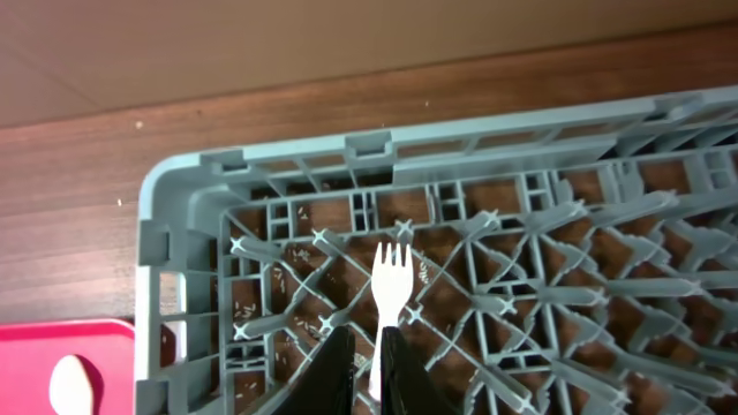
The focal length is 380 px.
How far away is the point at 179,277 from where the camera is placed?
0.257m

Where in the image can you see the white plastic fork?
(392, 283)

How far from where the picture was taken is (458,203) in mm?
309

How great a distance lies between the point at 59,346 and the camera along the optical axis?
0.318 metres

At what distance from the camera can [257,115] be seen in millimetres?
356

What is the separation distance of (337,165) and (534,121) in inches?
5.24

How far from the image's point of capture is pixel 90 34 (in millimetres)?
266

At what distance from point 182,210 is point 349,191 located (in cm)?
12.8

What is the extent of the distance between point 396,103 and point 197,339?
257mm

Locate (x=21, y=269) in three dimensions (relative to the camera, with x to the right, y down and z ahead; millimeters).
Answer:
(-314, 57, 339)

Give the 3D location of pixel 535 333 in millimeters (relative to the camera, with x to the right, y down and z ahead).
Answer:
(130, 98, 285)

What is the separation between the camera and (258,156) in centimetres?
24.2

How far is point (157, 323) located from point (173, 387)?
0.044 meters

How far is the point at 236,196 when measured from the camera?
11.80 inches

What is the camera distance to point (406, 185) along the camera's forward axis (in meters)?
0.315

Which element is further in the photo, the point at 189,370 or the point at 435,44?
the point at 435,44

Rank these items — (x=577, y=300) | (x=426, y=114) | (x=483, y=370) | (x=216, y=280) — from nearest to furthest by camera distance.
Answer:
1. (x=577, y=300)
2. (x=483, y=370)
3. (x=216, y=280)
4. (x=426, y=114)

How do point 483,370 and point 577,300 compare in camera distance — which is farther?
point 483,370
